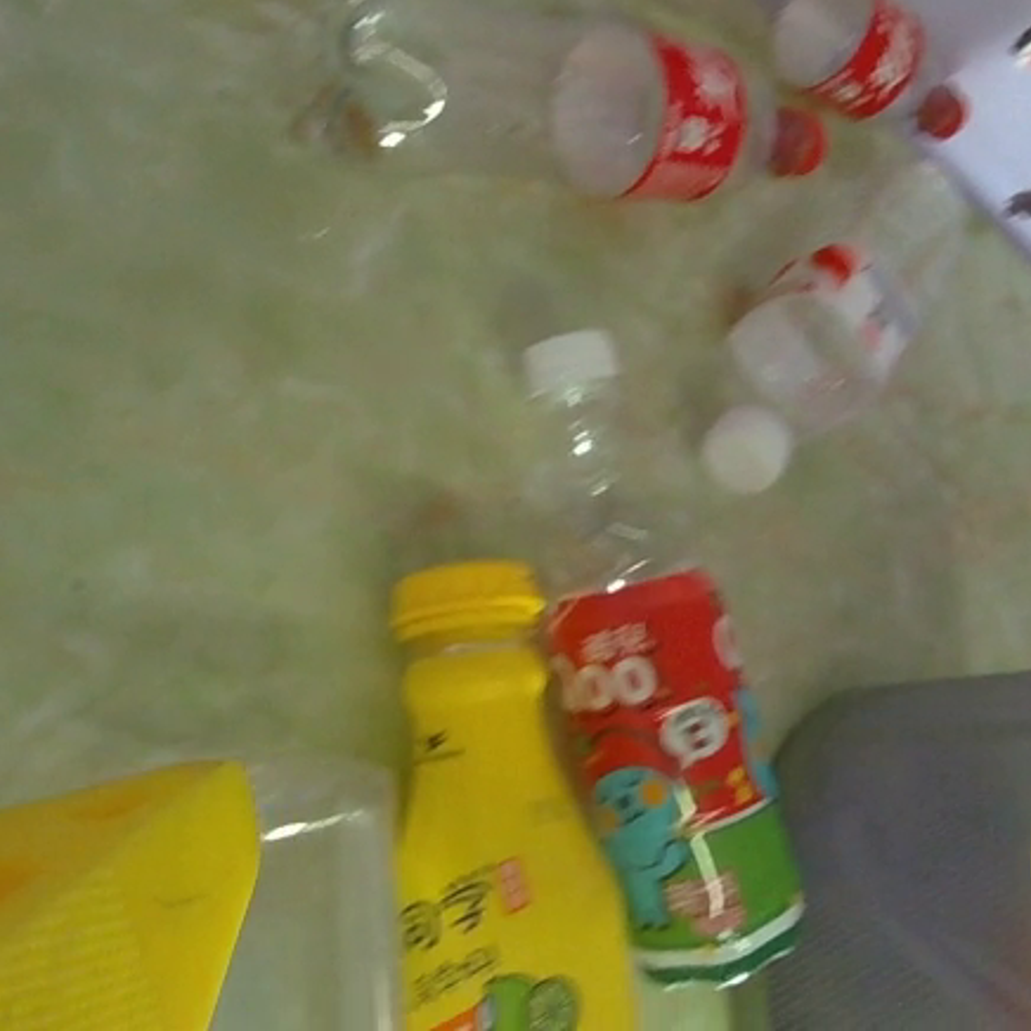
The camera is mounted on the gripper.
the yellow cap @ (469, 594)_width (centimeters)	1.9
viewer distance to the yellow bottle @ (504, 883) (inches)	9.1
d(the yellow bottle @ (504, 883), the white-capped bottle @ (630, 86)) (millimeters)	263
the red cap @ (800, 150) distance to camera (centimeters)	42.3
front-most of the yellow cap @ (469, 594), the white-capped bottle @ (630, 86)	yellow cap
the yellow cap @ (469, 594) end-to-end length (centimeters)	4.2
